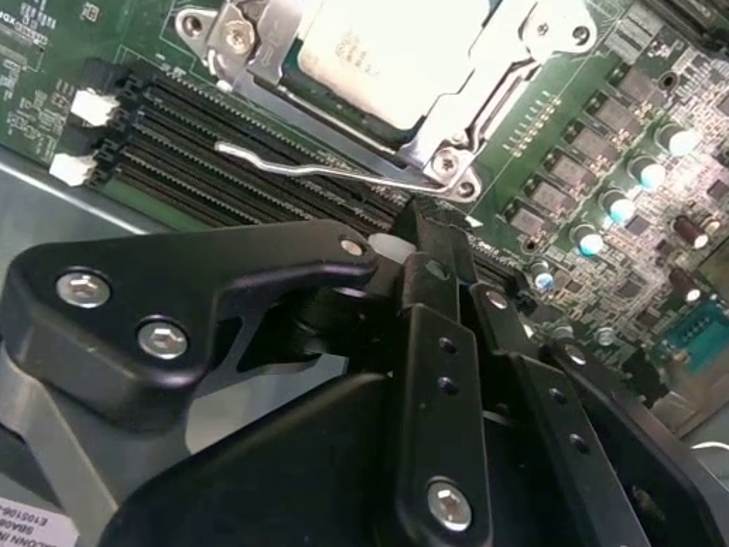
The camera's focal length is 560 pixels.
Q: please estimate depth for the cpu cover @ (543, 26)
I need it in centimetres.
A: Its depth is about 14.9cm.
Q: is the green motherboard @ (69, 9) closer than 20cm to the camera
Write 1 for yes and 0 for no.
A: 1
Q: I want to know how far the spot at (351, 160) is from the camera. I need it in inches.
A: Roughly 6.9in.
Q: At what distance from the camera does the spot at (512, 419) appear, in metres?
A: Maybe 0.092m.
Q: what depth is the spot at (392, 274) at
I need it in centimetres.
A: I'd say 11.9cm.
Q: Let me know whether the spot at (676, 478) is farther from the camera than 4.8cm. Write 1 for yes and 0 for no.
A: 1
